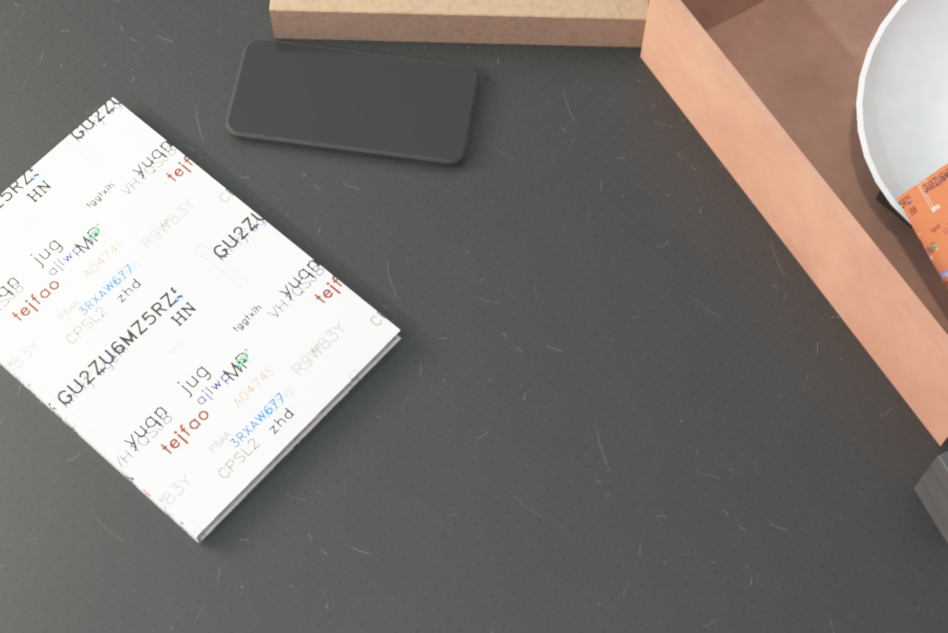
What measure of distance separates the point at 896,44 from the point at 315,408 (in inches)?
15.12

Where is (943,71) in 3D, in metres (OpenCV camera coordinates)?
(0.267, -0.139, 0.918)

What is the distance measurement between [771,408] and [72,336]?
0.393 meters

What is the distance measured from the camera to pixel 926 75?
91.7cm

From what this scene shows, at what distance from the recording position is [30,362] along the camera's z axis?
896mm

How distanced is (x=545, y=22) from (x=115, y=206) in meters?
0.280

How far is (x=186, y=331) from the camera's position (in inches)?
35.61

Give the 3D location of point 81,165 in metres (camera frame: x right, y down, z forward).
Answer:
(-0.232, -0.089, 0.951)

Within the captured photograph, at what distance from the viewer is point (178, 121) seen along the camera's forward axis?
3.208 ft

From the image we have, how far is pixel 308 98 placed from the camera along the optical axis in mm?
975

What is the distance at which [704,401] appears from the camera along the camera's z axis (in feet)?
2.950

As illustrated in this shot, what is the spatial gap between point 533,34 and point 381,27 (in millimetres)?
93

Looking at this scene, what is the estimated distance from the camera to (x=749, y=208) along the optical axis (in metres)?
0.952

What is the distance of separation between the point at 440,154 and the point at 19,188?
0.248m

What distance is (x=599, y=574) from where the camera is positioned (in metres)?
0.856

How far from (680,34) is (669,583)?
1.032 feet

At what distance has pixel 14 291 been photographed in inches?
36.03

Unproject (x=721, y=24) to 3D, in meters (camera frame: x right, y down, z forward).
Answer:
(0.155, -0.182, 1.005)
